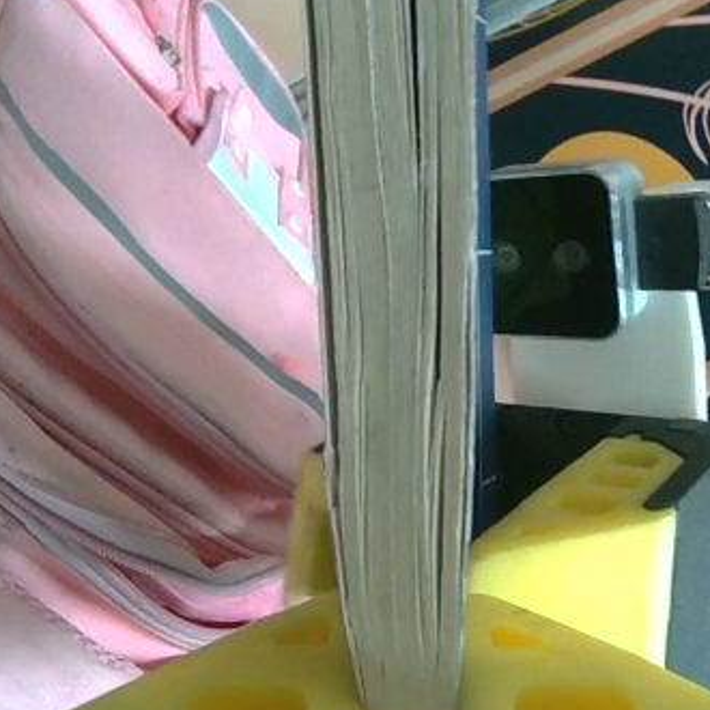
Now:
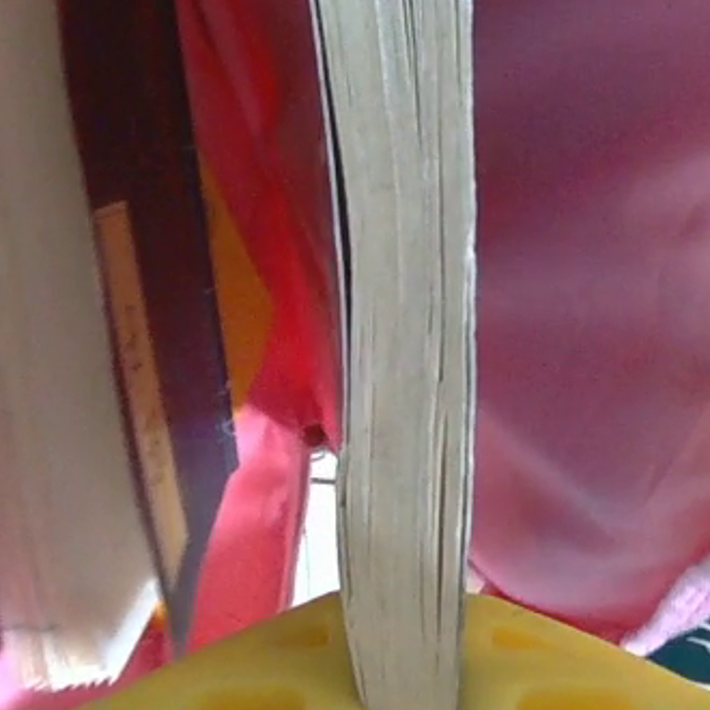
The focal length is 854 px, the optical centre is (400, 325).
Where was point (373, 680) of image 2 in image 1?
moved
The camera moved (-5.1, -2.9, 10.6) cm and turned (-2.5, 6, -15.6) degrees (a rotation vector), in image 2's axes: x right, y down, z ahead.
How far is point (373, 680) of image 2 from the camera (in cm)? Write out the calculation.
Match in image 1: it moved, so can't triangulate
Depth ≈ 6.8 cm
